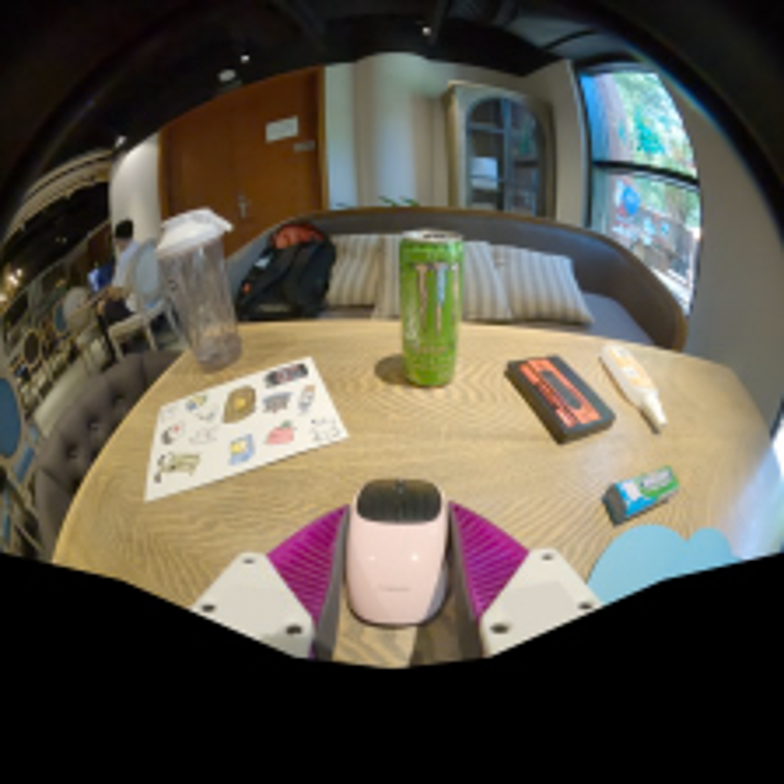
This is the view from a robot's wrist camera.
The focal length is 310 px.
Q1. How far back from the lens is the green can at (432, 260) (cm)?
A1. 23.8 cm

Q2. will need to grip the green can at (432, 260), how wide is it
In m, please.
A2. 0.054 m

